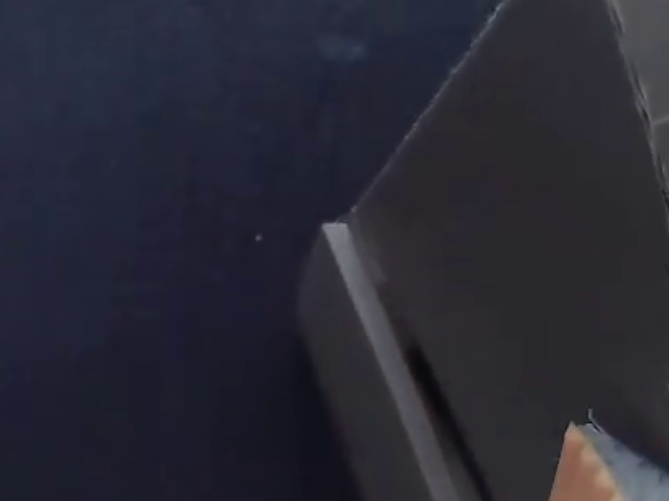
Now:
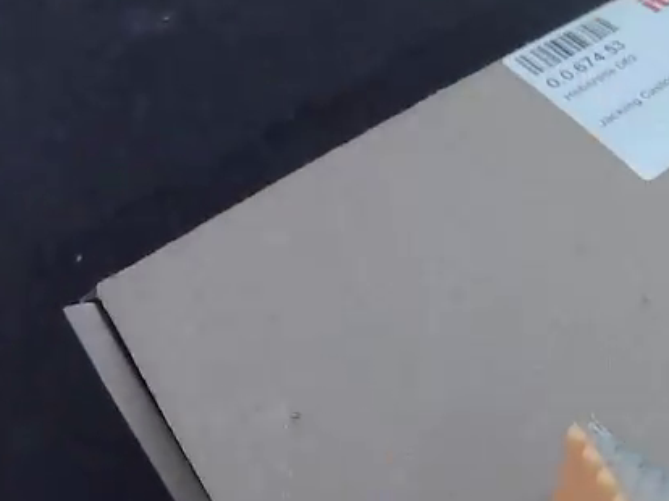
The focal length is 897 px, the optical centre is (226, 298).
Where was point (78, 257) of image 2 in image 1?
[256, 238]
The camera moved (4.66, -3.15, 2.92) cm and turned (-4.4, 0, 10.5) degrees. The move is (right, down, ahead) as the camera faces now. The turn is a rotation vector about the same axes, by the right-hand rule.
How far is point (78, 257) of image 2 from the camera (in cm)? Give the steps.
In image 1: (256, 238)
Lens distortion: small
With the camera's turn undone = (256, 238) rotated by (4.4, 0, -10.5) degrees = (238, 164)
Parallax in x = 238 - 78 = 160 px
Pixels from centre = 238 - 226 = 12 px
Depth = (focal length * move right - pixels from centre * move ahead) / parallax = (897 * 4.66 - 12 * 2.92) / 160 = (4180.02 - 35.04) / 160 = 4144.98 / 160 = 25.9 cm
